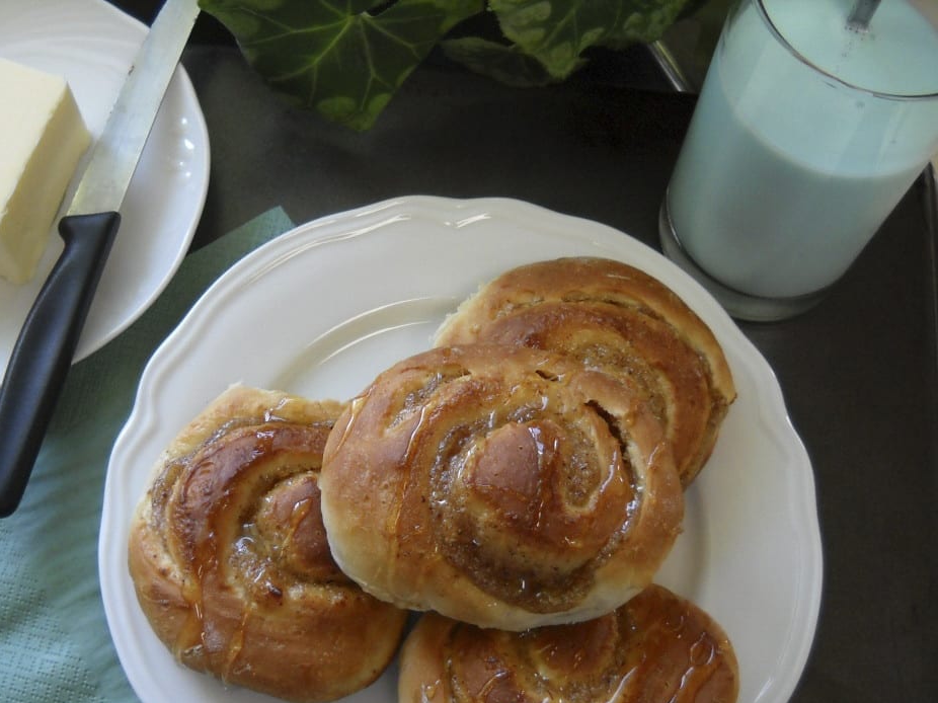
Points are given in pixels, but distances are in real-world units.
point-to-point distance pixel [246, 174]–pixel [298, 682] - 8 inches
closer to viewer the plant leaf near [497, 61] vs the golden brown crust near [500, 488] - the golden brown crust
measured distance the black knife handle near [41, 363] to the plant leaf near [497, 61] - 8 inches
distance pixel [31, 98] to the golden brown crust near [500, 488] - 9 inches
camera range to the black knife handle - 18 inches
pixel [298, 682] camera depth - 17 inches
measured depth of pixel [648, 661] - 17 inches
pixel [246, 174] distance from viewpoint - 21 inches
